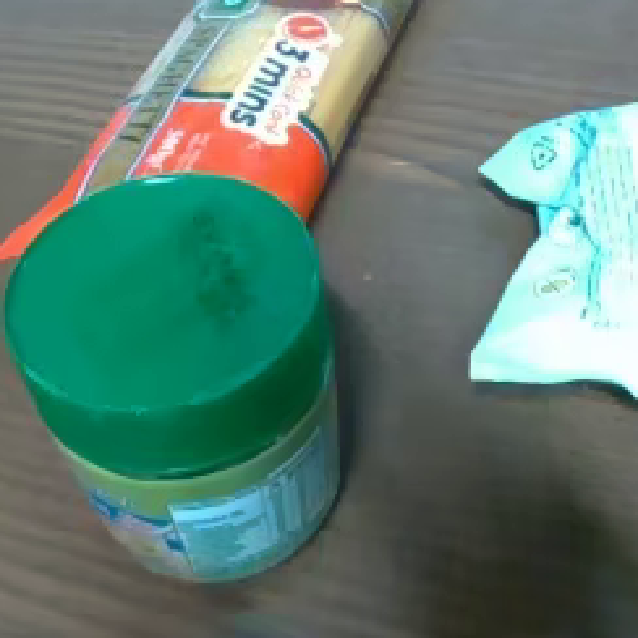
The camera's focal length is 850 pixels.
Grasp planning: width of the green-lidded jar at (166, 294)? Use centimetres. 5.9 cm
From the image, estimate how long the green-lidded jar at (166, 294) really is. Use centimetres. 9.7 cm
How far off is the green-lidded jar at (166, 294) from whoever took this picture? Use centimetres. 17.1 cm
